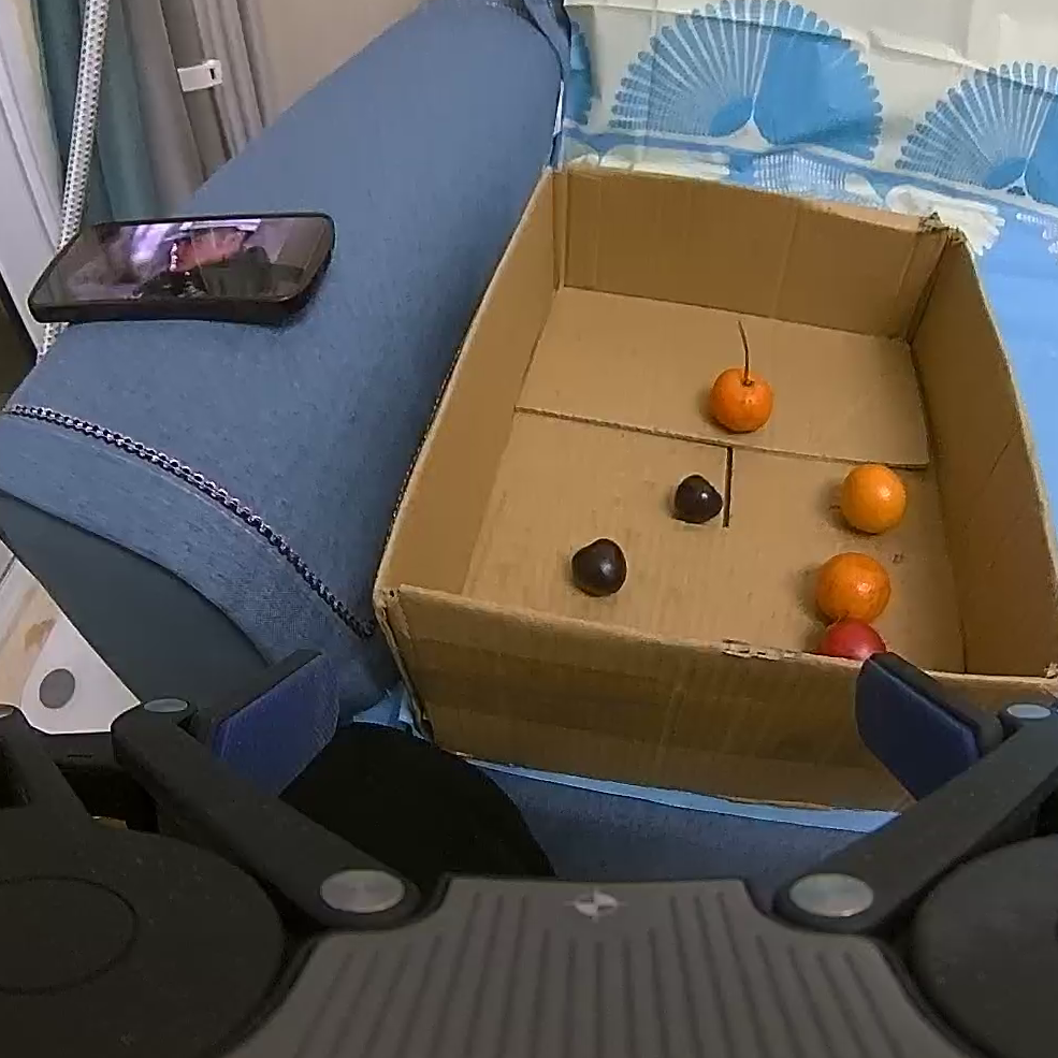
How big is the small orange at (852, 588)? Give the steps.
Physical size ≈ 3.4 cm
Endpoints: (852, 552), (852, 619)
Size in pixels = 619 − 552 = 67 px
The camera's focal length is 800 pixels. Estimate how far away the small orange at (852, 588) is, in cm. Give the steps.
Depth = focal length × physical size ÷ size in pixels = 800 × 3.4 ÷ 67 = 40.6 cm
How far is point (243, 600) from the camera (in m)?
0.290
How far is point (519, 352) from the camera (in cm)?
48.7
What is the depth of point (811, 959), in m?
0.052
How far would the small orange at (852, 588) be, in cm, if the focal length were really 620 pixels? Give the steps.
Depth = focal length × physical size ÷ size in pixels = 620 × 3.4 ÷ 67 = 31.5 cm
